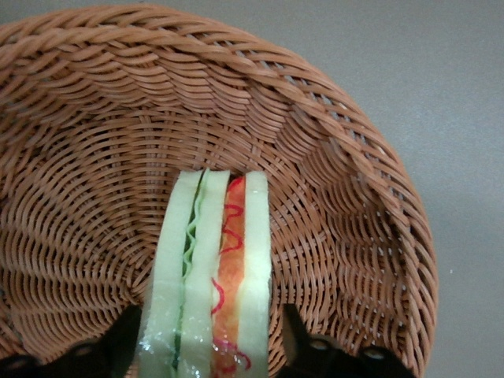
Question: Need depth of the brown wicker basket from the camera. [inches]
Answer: The depth is 6.5 inches.

